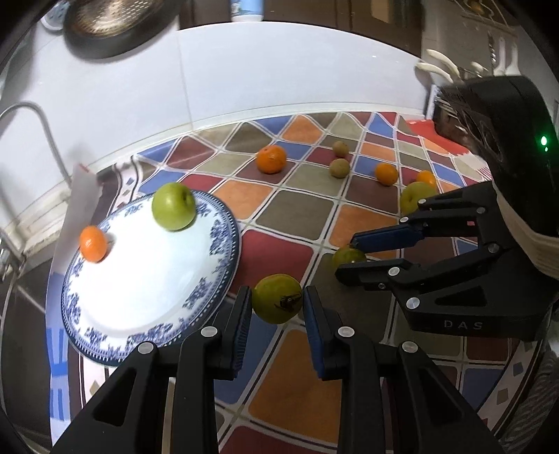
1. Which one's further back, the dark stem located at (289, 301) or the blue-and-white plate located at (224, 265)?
The blue-and-white plate sits farther back.
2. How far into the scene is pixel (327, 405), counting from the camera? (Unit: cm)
Roughly 10.1 cm from the viewpoint.
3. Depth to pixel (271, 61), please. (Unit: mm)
Pixel (271, 61) sits about 302 mm away.
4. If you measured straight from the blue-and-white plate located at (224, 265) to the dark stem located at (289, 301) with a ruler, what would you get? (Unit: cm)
My estimate is 7.5 cm.
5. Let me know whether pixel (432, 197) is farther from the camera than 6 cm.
yes
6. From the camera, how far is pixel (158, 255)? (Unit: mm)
The depth is 189 mm.
